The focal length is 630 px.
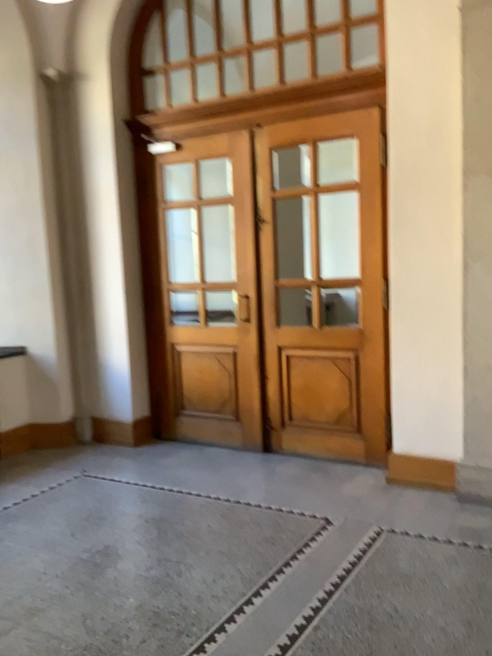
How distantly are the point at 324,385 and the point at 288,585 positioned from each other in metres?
2.09

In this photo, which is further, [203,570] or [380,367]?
[380,367]

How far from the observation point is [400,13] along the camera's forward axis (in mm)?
4044

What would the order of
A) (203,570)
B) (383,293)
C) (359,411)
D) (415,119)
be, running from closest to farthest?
1. (203,570)
2. (415,119)
3. (383,293)
4. (359,411)

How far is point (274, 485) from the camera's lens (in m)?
4.39

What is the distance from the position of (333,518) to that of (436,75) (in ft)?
9.22

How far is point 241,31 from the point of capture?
4.97 m

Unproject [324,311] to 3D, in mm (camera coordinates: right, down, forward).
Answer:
(609, -129, 4918)

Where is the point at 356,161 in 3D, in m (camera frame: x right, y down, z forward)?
(0.79, -1.20, 4.53)

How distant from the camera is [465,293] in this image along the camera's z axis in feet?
13.0

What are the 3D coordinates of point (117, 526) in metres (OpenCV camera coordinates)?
(-0.77, 1.20, 3.81)

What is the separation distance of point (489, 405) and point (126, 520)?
236 centimetres

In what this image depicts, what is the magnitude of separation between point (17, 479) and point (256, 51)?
372 cm

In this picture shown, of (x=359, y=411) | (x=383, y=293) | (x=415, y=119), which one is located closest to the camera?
(x=415, y=119)

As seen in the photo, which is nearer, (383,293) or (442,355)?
(442,355)

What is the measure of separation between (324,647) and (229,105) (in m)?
3.93

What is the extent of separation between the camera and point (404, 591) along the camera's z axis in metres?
2.94

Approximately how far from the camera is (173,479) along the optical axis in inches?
181

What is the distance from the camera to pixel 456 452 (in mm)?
4138

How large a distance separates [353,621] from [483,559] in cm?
89

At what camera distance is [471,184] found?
12.7 feet

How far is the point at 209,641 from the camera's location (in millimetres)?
2648

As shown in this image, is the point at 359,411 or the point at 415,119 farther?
the point at 359,411
